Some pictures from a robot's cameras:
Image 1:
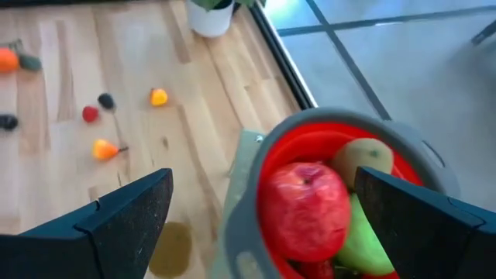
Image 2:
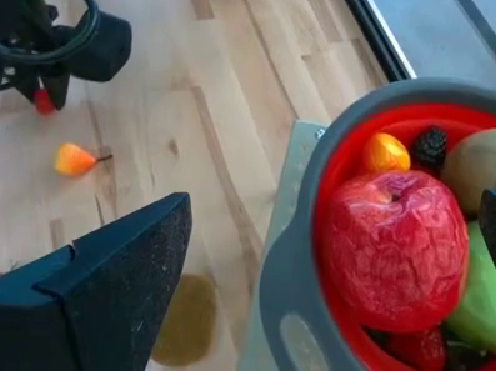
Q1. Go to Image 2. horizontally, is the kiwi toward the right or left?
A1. Right

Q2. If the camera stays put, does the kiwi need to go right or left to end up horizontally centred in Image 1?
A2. Left

